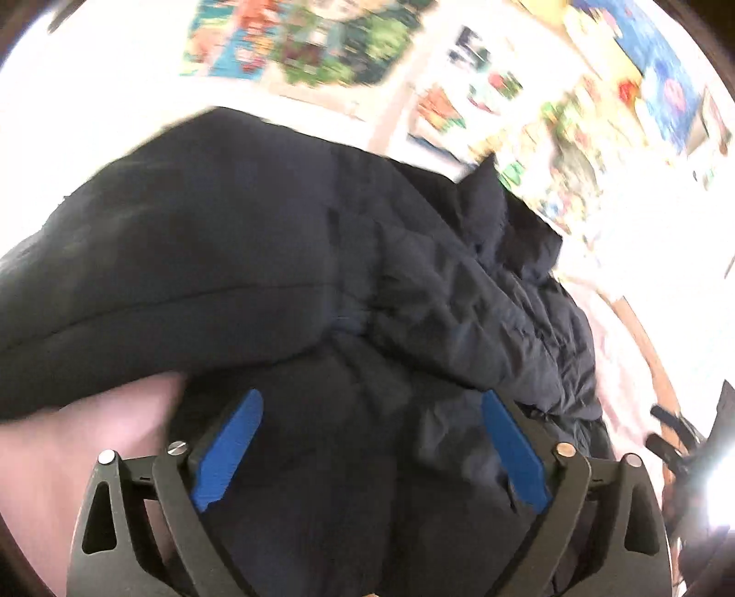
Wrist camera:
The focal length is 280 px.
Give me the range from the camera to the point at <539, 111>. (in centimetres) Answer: approx. 40.4cm
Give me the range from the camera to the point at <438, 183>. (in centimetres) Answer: approx. 29.7cm
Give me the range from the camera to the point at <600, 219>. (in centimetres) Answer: approx. 56.8cm
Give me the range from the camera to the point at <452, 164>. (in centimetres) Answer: approx. 52.1cm
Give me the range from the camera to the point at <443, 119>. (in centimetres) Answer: approx. 45.1cm
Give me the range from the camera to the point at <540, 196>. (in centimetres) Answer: approx. 55.3cm
